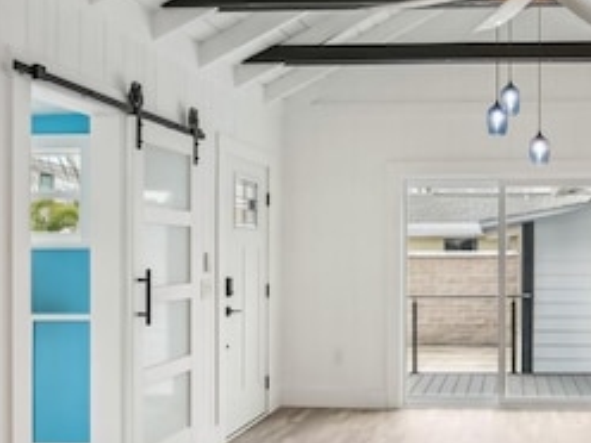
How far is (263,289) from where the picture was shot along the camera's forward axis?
7.05 metres

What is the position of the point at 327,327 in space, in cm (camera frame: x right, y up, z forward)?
(31, -96, 742)

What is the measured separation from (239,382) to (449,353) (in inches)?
132

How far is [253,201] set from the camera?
271 inches

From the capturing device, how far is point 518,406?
6.87m

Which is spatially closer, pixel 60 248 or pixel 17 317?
pixel 17 317

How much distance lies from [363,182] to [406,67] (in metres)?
1.10

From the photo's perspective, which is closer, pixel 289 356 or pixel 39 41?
pixel 39 41

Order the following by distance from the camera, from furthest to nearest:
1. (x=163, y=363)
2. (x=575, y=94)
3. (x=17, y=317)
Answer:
(x=575, y=94) → (x=163, y=363) → (x=17, y=317)

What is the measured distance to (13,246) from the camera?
147 inches

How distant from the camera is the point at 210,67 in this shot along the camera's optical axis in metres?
5.86

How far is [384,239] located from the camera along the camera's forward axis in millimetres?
7262

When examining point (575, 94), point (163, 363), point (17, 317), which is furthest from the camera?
point (575, 94)

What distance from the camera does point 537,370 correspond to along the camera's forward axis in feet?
25.2

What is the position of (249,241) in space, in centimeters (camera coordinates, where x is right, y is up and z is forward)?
(-33, -17, 673)

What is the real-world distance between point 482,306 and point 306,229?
95.8 inches

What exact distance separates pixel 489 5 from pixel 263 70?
2058mm

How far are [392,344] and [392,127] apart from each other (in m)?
1.95

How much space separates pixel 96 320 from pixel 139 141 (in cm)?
100

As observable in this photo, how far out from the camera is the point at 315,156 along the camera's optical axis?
7474 mm

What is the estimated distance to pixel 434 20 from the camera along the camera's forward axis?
7.00 metres

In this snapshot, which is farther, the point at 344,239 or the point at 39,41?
the point at 344,239

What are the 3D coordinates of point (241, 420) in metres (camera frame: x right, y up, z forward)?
(-0.38, -1.56, 6.52)
